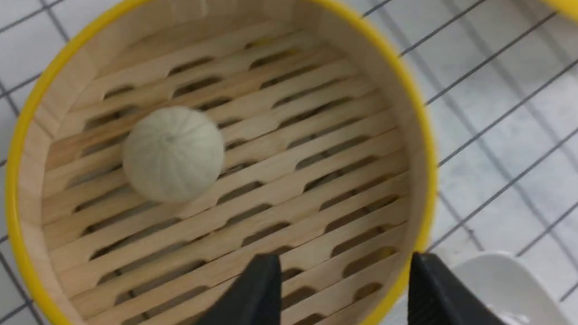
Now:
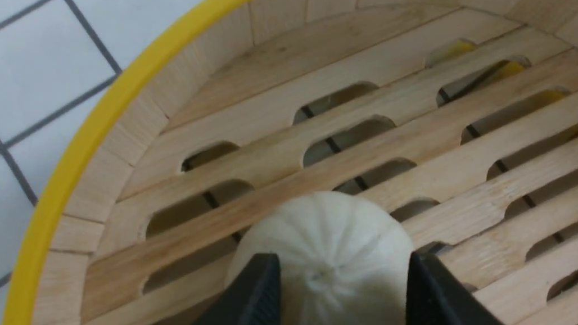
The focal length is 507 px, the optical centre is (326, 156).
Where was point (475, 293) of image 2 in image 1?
[256, 163]
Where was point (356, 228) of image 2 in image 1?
[188, 116]
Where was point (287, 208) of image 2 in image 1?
[157, 110]
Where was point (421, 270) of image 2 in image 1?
on the gripper
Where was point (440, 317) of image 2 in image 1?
on the gripper
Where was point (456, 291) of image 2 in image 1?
on the gripper
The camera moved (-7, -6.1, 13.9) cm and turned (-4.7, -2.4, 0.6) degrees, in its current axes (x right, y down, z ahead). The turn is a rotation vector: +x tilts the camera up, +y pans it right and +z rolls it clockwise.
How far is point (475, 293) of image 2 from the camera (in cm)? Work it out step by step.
Match in image 1: (256, 163)
Lens distortion: small
Corrected for the turn = (256, 163) rotated by (4.7, 2.4, -0.6) degrees = (277, 122)
Shift in x = 277 - 475 = -198 px
Pixels from centre = 277 - 326 = -49 px
Depth = (focal length * move right - pixels from centre * move ahead) / shift = (507 * (-7) - (-49) * 13.9) / (-198) = (-3549 - (-681.1)) / (-198) = -2867.9 / (-198) = 14.5 cm
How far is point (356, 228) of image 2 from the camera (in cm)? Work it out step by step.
Match in image 1: (188, 116)
Lens distortion: small
Corrected for the turn = (188, 116) rotated by (4.7, 2.4, -0.6) degrees = (209, 76)
Shift in y = 76 - 228 = -152 px
Pixels from centre = 76 - 156 = -80 px
Depth = (focal length * move down - pixels from centre * move ahead) / shift = (507 * (-6.1) - (-80) * 13.9) / (-152) = (-3092.7 - (-1112)) / (-152) = -1980.7 / (-152) = 13.0 cm
